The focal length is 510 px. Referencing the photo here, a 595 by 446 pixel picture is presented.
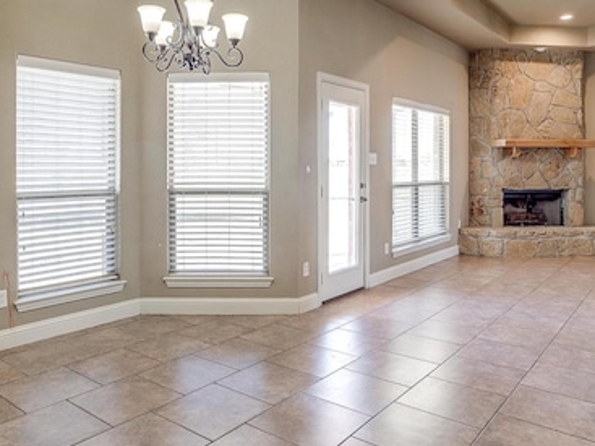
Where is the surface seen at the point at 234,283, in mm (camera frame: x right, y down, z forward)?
(-578, 523, 4532)

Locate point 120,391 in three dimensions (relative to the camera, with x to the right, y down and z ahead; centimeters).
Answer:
(-104, 98, 296)

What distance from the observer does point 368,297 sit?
208 inches

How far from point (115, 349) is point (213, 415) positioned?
124 cm

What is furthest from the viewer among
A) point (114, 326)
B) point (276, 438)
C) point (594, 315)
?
point (594, 315)

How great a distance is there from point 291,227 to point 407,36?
10.5 ft

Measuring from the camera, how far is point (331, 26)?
4.78m

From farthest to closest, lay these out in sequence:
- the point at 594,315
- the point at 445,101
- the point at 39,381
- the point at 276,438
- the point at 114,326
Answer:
1. the point at 445,101
2. the point at 594,315
3. the point at 114,326
4. the point at 39,381
5. the point at 276,438

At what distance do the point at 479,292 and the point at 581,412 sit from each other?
266 cm

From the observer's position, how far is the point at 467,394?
3116mm

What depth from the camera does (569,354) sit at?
384 cm

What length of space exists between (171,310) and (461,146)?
17.3ft

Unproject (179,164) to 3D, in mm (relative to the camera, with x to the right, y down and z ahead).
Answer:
(-1059, -523, 4379)

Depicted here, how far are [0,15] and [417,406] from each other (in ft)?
12.1

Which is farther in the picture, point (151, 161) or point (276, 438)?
point (151, 161)

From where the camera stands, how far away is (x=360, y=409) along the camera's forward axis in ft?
9.42

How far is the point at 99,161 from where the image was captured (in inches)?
157

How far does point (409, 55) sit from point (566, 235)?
12.0 feet

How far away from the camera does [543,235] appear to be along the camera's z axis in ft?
25.3

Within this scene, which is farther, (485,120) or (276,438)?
(485,120)

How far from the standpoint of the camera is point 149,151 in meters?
4.28

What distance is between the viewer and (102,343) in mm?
3727

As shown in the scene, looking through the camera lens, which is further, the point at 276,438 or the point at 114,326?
the point at 114,326
